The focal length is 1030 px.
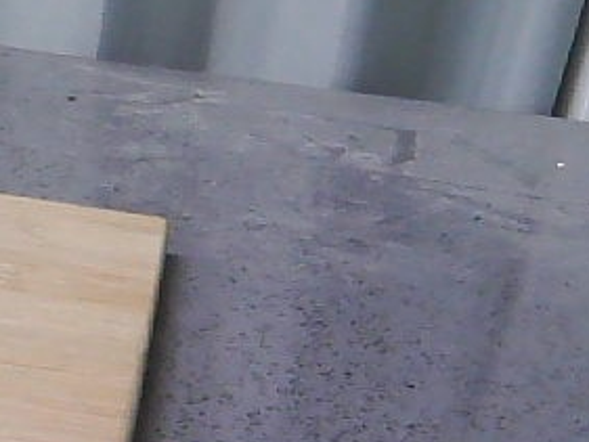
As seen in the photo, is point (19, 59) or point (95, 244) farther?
point (19, 59)

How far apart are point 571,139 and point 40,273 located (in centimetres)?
46.2

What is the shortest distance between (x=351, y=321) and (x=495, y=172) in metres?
0.250

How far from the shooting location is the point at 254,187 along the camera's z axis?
0.519 meters

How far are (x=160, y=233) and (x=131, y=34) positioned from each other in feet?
1.276

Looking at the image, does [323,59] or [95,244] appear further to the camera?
[323,59]

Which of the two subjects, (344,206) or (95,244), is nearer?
(95,244)

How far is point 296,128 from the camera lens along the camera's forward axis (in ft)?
2.087

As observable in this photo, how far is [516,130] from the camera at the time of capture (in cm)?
71.7

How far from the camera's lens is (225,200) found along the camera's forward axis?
491 millimetres

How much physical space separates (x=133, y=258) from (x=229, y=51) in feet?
1.370

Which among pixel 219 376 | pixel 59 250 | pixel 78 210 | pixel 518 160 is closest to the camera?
pixel 219 376

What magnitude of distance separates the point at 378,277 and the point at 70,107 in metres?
0.252

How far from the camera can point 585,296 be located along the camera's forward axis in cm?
45.1

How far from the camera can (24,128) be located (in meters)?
0.545

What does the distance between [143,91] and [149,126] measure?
0.082m

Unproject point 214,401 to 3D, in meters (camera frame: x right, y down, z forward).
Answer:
(-0.024, 0.055, 0.313)

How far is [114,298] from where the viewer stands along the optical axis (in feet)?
1.089

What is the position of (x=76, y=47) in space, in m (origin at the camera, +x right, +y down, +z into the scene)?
(-0.157, -0.126, 0.746)

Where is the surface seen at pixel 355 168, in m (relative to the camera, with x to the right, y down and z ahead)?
(0.032, -0.028, 0.574)

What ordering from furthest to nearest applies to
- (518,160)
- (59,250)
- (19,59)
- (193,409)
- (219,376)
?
(19,59), (518,160), (59,250), (219,376), (193,409)

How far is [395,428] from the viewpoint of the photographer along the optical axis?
318mm

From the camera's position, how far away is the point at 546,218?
54.4 centimetres
